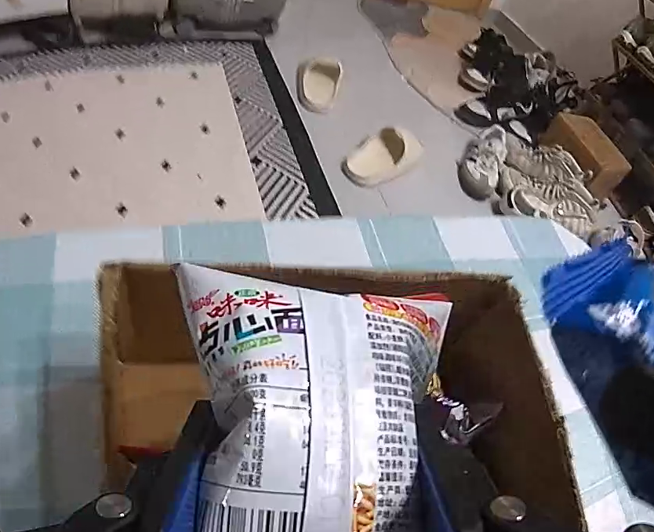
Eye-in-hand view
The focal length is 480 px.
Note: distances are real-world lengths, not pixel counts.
how far apart point column 564, row 388 and point column 417, row 101
approximately 67.1 inches
closer to camera: point column 297, row 377 or point column 168, row 30?
point column 297, row 377
Tell me the distance between point column 237, row 524 and point column 168, row 30.
approximately 77.8 inches
How far back from the lens is point column 191, row 185?
approximately 46.7 inches
What's the depth to point column 237, row 524?
approximately 3.3 inches
Which has the larger depth value, point column 417, row 101 or point column 564, row 388?
point column 417, row 101
What's the depth of point column 338, row 485 in this frame?
approximately 3.6 inches
